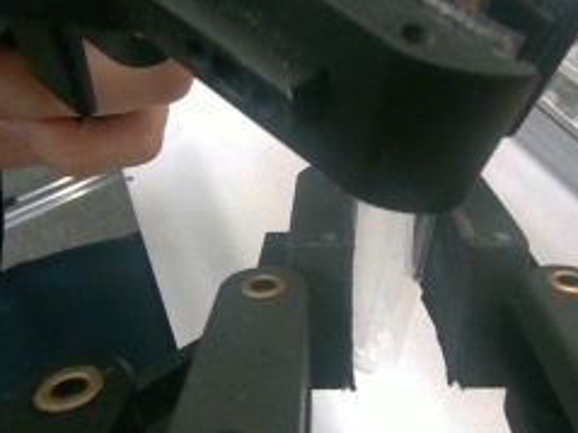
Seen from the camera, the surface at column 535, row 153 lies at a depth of 25.0 cm.
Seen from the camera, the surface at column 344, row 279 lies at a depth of 7.8 cm.
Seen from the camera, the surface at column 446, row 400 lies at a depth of 19.2 cm.
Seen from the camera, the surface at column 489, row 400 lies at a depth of 18.8 cm.
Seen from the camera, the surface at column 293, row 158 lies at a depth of 28.7 cm.
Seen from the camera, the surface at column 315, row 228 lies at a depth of 8.1 cm.
